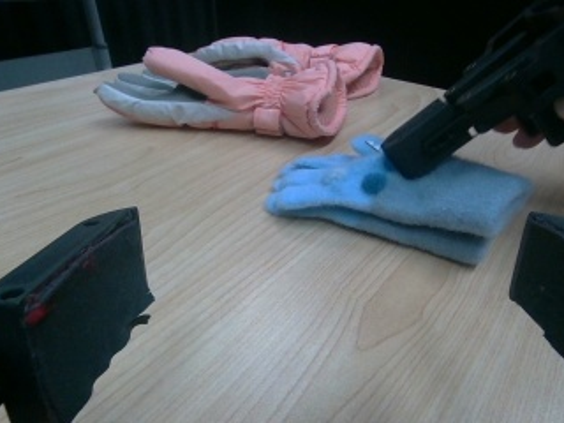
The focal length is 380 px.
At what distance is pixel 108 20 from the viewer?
1406 mm

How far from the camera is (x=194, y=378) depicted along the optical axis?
0.465 ft

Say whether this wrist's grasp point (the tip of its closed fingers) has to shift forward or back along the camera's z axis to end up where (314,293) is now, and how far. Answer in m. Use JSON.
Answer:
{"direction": "forward", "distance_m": 0.064}

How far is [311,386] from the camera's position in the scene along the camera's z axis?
5.46 inches

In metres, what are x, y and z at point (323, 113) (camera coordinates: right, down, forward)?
(0.033, -0.078, 0.305)

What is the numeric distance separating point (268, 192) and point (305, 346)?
12.0cm

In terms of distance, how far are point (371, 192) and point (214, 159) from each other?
0.13 m

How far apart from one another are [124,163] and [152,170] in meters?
0.03

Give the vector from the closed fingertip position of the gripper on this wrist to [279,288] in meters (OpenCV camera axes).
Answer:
(-0.014, 0.028, 0.067)

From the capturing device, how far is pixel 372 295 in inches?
6.91

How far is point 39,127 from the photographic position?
1.121 ft

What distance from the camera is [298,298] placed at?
17.4 cm

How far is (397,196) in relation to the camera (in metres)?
0.20

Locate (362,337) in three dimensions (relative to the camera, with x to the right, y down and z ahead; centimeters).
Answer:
(3.3, 5.2, 15.7)

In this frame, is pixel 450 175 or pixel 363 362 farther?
pixel 450 175

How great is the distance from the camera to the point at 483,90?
0.17 metres

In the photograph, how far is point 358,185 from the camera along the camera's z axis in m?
0.21

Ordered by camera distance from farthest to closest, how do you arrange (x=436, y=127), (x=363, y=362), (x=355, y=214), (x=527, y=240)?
1. (x=355, y=214)
2. (x=436, y=127)
3. (x=363, y=362)
4. (x=527, y=240)

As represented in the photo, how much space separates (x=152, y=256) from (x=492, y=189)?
6.90 inches

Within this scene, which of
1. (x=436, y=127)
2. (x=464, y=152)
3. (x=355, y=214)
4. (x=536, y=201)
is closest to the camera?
(x=436, y=127)

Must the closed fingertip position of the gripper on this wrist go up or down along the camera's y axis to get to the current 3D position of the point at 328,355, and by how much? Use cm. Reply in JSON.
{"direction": "down", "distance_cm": 4.9}

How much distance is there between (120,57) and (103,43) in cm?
7.7

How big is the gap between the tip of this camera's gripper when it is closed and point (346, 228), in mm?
108

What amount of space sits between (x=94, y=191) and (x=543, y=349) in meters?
0.26

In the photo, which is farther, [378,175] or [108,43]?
[108,43]

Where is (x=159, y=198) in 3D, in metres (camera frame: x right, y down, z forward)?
(-0.078, -0.008, 0.245)

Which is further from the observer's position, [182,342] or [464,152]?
[464,152]
